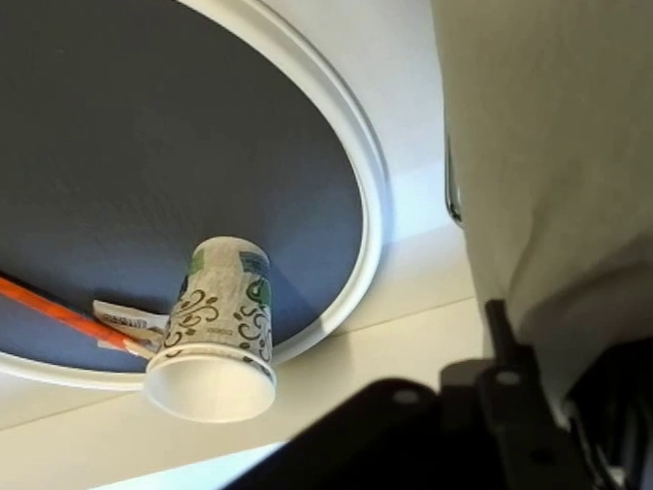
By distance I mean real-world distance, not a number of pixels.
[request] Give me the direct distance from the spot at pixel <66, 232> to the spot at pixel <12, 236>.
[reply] 4.0 centimeters
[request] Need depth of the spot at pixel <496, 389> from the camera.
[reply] 12.0 centimeters
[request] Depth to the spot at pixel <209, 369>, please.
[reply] 51.1 centimeters
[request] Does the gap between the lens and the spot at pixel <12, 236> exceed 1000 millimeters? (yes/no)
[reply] no
